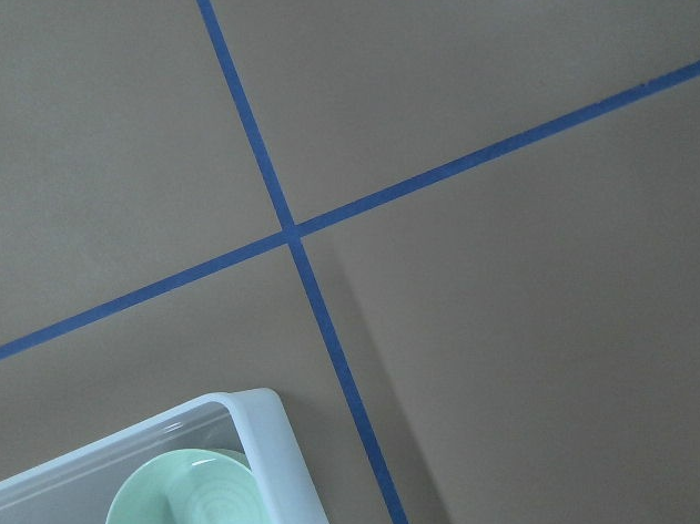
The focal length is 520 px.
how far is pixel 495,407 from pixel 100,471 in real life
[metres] 0.287
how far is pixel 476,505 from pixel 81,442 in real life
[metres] 0.287
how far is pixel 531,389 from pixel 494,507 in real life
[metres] 0.082
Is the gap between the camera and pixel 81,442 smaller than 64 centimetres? yes
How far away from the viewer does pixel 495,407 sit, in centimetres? 34.4
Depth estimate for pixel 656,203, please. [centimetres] 34.4
